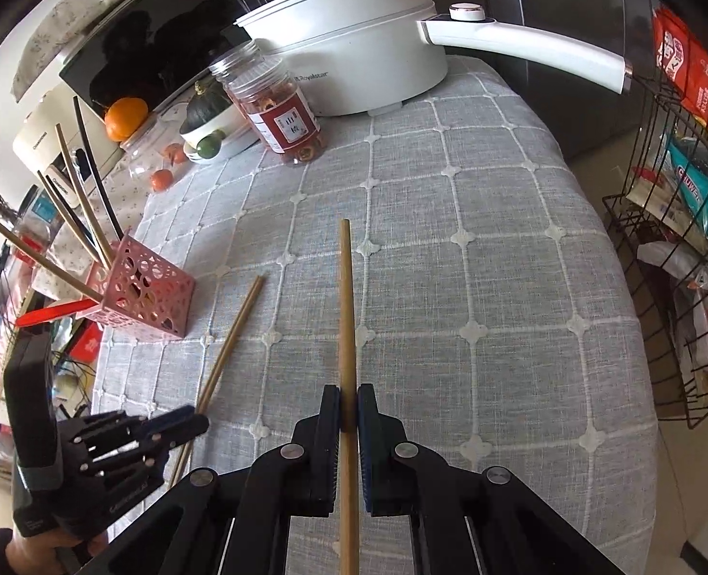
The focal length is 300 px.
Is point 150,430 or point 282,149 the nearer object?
point 150,430

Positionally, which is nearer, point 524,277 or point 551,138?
point 524,277

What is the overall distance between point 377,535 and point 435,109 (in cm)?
37.6

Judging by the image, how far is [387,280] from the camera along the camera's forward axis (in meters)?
0.20

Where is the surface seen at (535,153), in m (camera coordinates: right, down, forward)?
(0.159, -0.123, 0.208)

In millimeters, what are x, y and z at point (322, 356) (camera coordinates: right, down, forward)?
(-21, 46, 193)

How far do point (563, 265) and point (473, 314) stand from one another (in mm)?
75

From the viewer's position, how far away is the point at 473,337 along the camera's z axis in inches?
6.49

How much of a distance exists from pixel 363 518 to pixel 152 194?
0.58 meters

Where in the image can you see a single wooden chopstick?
(347, 292)

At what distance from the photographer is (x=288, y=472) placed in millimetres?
66

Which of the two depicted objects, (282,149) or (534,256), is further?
(282,149)

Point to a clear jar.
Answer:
(271, 109)

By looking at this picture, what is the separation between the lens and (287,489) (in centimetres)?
6.2

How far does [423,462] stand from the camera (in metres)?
0.07

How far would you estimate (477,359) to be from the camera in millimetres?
158

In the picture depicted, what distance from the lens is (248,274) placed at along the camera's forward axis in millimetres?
252

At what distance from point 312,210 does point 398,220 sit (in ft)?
0.27

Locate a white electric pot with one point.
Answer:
[348, 52]

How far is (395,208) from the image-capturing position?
0.755 feet
